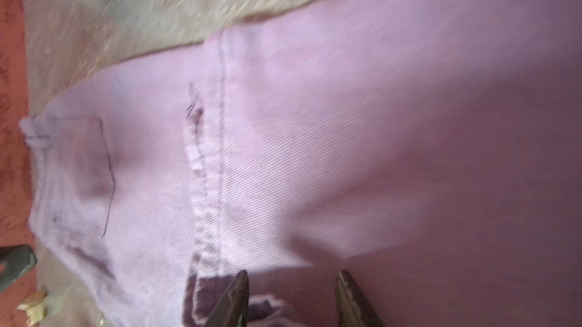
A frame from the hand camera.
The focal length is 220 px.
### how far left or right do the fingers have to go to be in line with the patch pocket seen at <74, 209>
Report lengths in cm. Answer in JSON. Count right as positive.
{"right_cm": -25.1}

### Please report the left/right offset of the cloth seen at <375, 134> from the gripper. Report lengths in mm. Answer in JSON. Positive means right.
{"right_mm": 38}

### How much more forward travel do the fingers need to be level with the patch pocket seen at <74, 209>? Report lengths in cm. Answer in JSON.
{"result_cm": 14.6}

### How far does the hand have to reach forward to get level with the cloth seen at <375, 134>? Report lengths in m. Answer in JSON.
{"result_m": 0.025}

